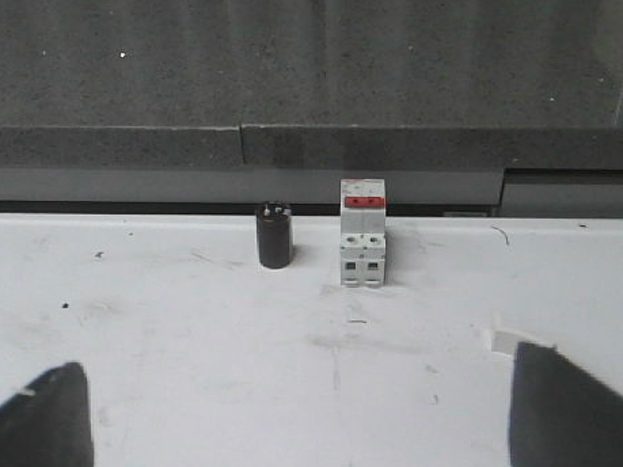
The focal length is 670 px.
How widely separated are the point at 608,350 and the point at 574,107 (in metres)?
0.207

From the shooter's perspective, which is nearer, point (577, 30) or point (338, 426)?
point (338, 426)

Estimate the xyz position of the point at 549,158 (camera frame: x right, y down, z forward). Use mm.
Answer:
(197, -63, 563)

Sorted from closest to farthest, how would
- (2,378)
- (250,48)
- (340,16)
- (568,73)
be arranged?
1. (2,378)
2. (568,73)
3. (250,48)
4. (340,16)

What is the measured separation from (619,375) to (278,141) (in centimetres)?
31.3

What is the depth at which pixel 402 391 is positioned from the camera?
46.3 cm

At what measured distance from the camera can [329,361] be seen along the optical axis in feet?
1.594

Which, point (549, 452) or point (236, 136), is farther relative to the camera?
point (236, 136)

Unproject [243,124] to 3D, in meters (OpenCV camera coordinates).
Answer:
(-0.058, -0.093, 0.566)

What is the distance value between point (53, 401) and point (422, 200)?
537 mm

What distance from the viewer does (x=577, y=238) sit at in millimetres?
587

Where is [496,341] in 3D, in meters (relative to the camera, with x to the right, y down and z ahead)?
(0.133, 0.078, 0.488)

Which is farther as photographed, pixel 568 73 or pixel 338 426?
pixel 568 73

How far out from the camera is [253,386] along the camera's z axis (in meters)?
0.469

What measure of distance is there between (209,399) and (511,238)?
0.297 metres

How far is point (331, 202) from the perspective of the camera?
0.621 m

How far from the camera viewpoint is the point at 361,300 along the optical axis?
21.03 inches

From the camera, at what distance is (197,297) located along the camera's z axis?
1.776ft

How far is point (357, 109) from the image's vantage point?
581 millimetres

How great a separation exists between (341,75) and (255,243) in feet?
0.592

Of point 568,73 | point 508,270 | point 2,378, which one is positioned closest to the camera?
point 2,378

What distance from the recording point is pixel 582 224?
23.69 inches

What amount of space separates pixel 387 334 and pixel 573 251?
188 millimetres
